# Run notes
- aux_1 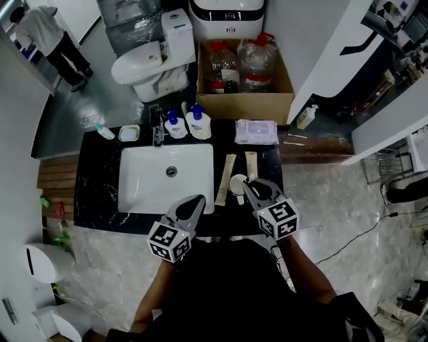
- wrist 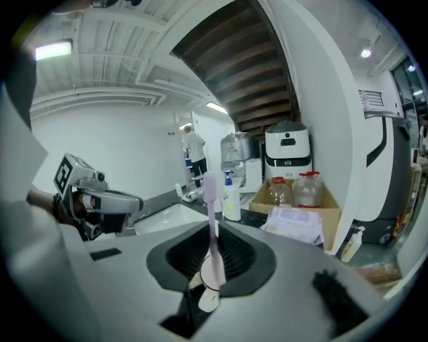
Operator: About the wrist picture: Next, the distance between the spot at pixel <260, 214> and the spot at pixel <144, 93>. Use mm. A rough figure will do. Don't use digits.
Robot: two thousand six hundred forty-nine millimetres
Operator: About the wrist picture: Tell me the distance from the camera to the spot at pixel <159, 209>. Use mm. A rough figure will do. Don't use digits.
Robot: five hundred fifty millimetres
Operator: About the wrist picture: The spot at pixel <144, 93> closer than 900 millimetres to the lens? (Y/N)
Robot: N
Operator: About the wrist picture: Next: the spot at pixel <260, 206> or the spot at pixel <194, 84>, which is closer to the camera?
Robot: the spot at pixel <260, 206>
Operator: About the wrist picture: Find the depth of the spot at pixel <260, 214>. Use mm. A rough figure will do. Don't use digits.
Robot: three hundred ninety millimetres
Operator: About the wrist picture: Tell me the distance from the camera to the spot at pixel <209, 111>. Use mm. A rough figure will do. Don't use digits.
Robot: three thousand two hundred eighty-eight millimetres
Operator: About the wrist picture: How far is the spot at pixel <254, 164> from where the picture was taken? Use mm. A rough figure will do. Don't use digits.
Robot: nine hundred eighty-two millimetres
